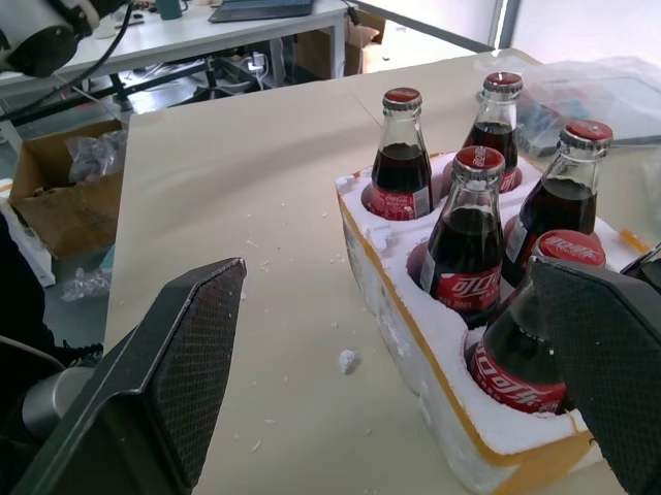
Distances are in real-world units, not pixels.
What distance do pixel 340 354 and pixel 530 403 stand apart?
170 millimetres

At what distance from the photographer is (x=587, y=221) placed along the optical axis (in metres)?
0.263

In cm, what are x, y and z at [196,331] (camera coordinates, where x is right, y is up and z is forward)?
(-2.3, -1.5, 7.2)

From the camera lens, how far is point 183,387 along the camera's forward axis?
65 mm

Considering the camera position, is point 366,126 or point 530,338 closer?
point 530,338

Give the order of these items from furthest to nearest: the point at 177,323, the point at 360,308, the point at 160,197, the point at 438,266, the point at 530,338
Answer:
the point at 160,197, the point at 360,308, the point at 438,266, the point at 530,338, the point at 177,323

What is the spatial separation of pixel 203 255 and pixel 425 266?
0.266m

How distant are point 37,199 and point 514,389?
1.608m

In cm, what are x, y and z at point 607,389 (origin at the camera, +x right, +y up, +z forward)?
(5.1, -2.6, 7.3)

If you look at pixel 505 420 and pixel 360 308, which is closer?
pixel 505 420

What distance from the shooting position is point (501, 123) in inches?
12.73

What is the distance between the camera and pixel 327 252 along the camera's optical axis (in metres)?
0.444

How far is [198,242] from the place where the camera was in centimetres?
46.9

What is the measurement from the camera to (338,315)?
38.2cm

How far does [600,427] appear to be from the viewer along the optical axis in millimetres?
75

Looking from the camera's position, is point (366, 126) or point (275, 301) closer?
point (275, 301)

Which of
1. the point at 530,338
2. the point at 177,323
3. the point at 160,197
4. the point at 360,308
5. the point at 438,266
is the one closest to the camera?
the point at 177,323

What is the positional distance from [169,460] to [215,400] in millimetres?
16

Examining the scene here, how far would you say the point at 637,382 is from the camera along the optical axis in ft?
0.218

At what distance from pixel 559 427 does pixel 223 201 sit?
433 millimetres

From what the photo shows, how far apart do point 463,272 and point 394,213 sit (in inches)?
3.78

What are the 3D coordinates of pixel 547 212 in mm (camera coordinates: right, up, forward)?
(147, 23, 268)

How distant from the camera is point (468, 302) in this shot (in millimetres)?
272
